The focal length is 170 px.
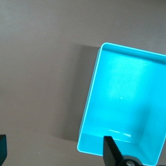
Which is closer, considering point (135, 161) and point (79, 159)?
point (135, 161)

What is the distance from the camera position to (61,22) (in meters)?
0.52

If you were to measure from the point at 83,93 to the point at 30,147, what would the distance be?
28.0 centimetres

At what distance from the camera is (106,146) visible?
0.14m

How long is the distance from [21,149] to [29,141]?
47 millimetres

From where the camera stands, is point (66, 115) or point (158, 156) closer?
point (158, 156)

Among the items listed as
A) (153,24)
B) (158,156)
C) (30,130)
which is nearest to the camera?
(158,156)

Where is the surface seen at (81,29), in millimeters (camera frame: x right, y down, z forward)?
(-5, -170, 522)

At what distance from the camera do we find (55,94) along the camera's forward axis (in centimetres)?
55.5

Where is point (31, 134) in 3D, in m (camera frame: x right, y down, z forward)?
(-0.183, 0.183, 0.576)

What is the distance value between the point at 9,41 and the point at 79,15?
9.52 inches

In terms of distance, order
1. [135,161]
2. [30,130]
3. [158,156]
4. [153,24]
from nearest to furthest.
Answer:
[135,161] → [158,156] → [153,24] → [30,130]

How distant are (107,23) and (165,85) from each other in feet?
0.86

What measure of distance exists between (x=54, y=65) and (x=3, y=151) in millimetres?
417

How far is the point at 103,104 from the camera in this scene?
570mm

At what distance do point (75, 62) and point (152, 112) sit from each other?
0.989 feet

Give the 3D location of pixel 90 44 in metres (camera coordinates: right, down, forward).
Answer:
(0.022, -0.124, 0.532)

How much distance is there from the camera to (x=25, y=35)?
51.4 cm

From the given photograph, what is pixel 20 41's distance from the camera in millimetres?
517

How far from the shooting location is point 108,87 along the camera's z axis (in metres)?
0.56

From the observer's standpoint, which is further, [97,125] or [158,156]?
[97,125]

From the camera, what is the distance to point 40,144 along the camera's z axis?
586mm

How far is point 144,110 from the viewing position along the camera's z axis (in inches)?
22.85
